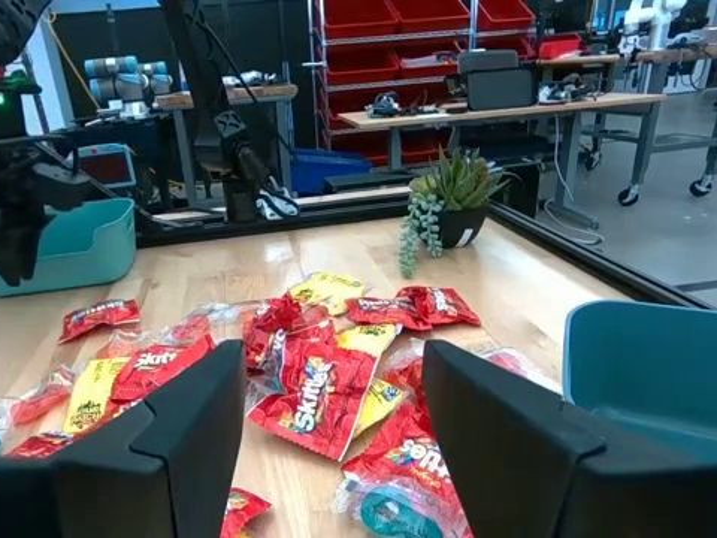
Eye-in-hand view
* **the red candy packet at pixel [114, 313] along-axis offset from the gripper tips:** 37 cm
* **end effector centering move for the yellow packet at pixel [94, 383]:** left: 17 cm and down: 16 cm
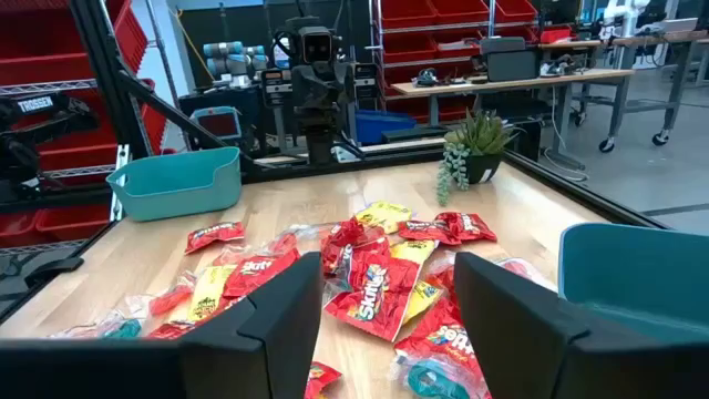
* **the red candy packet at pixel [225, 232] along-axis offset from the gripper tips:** 37 cm
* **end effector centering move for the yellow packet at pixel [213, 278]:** left: 17 cm and down: 16 cm
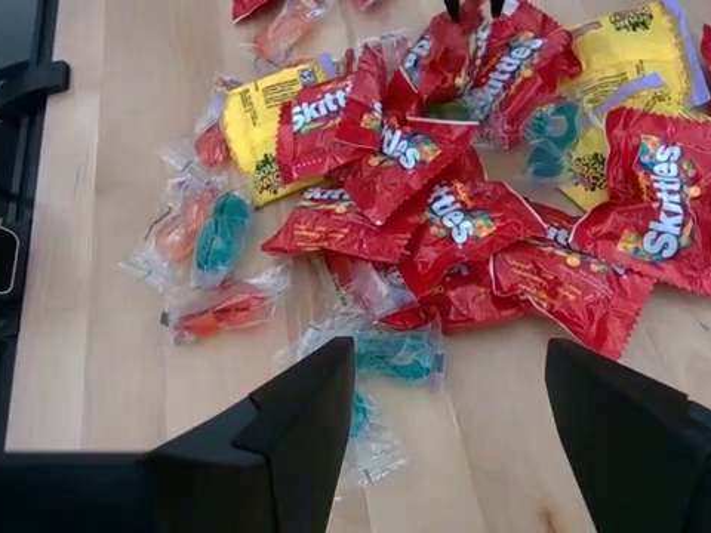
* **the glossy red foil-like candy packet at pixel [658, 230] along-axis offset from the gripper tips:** 11 cm
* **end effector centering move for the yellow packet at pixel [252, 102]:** left: 10 cm and up: 5 cm
